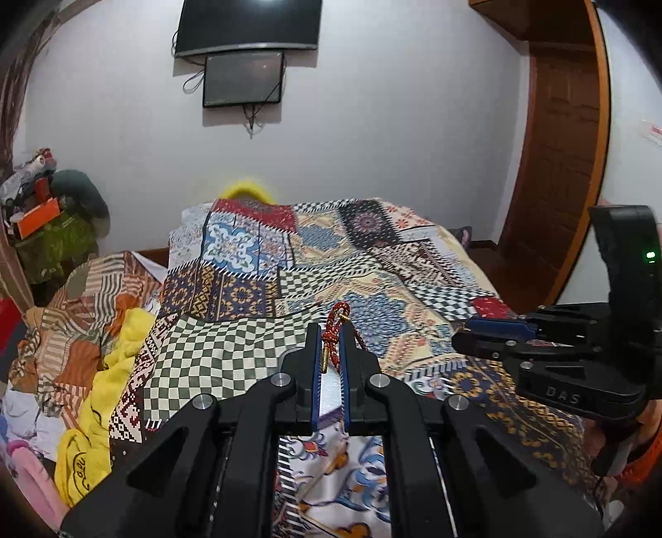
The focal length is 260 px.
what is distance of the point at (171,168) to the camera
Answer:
1097 mm
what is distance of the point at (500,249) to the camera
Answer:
1904 mm
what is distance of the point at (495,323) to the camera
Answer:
160 mm
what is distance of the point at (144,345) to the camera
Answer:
329 mm
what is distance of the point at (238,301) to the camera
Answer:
437 mm
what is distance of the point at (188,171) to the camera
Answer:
1140 mm
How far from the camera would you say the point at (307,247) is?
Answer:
655 mm
